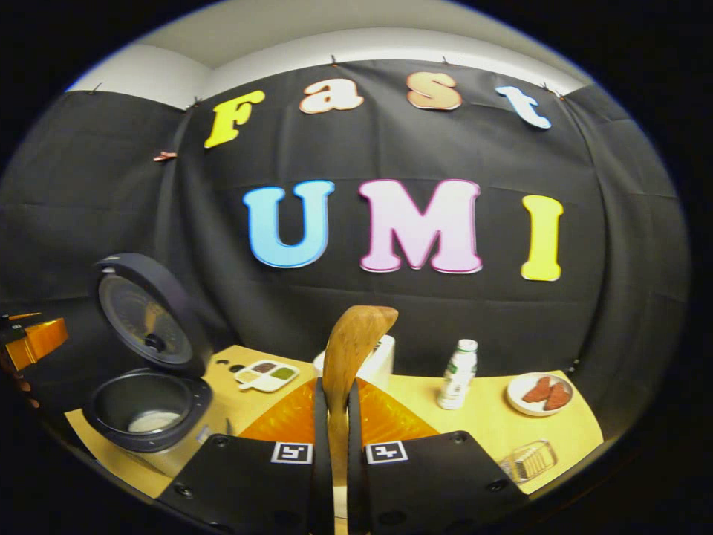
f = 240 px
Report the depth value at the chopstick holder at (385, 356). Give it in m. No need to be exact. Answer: 0.46 meters.
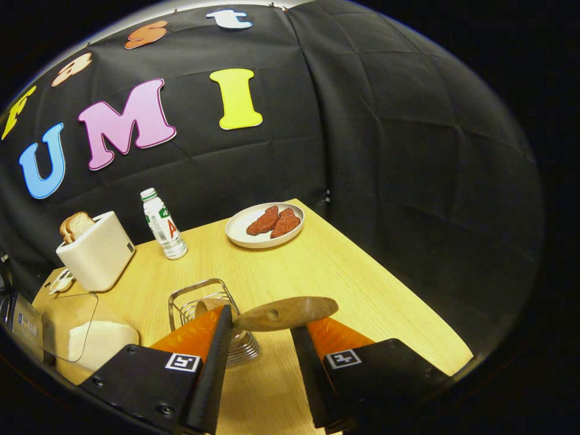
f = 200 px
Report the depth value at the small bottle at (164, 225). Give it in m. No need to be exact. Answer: 0.39 meters.
